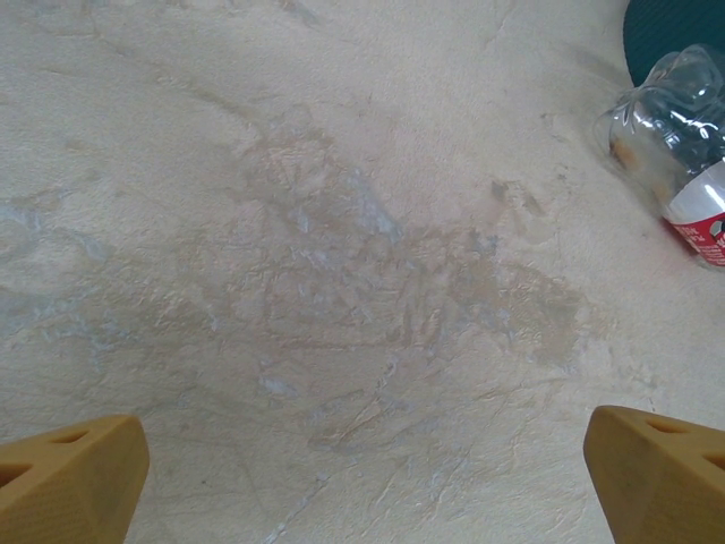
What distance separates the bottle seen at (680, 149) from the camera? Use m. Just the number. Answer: 0.210
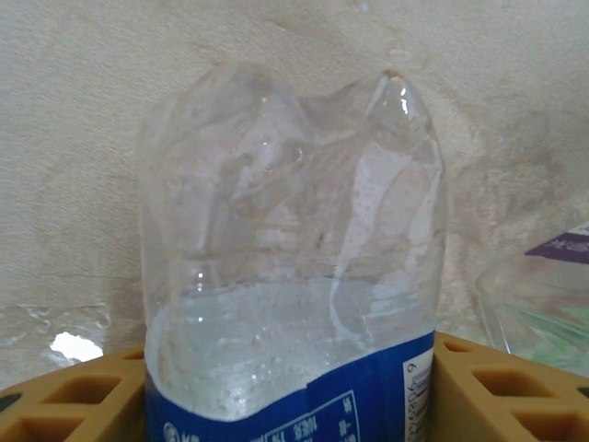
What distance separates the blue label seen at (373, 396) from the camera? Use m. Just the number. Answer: 0.063
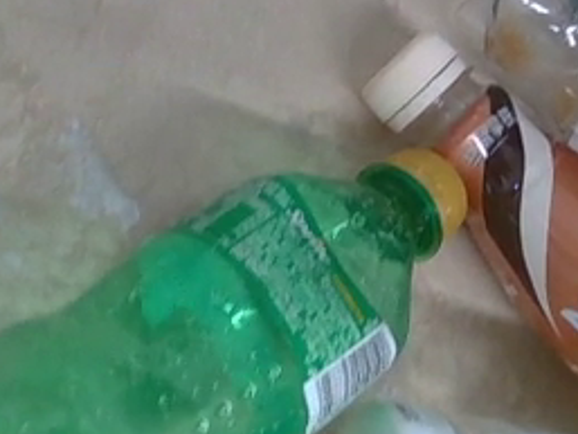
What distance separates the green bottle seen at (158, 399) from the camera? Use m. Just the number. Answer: 0.186
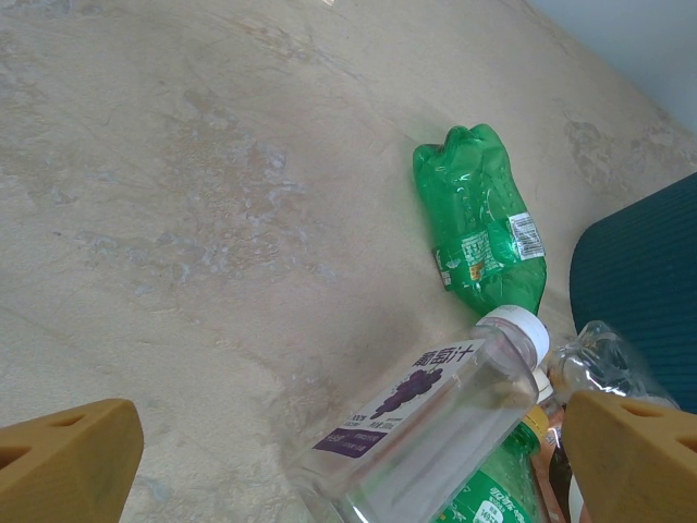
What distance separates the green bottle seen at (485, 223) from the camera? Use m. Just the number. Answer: 0.274
